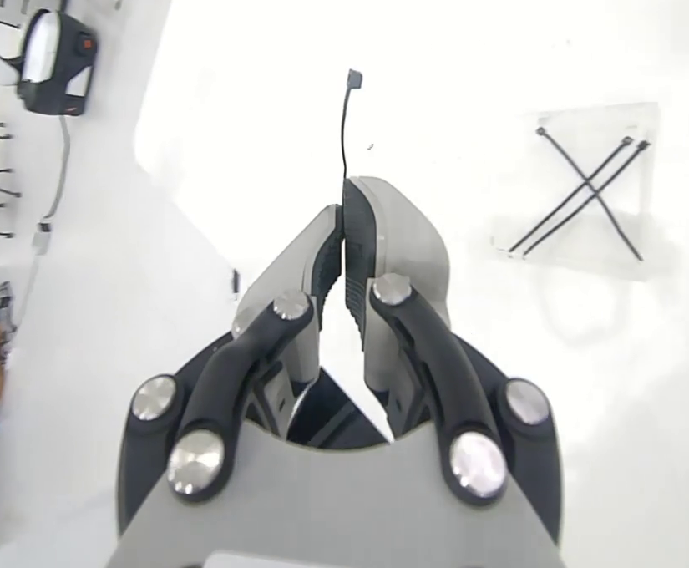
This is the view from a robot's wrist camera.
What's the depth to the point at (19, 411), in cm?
352.8 cm
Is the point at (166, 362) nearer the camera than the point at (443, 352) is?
no
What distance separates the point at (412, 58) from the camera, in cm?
28.5 cm
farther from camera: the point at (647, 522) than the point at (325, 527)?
yes
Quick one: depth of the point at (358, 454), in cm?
6.8 cm
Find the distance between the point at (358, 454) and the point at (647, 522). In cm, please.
27.0 cm
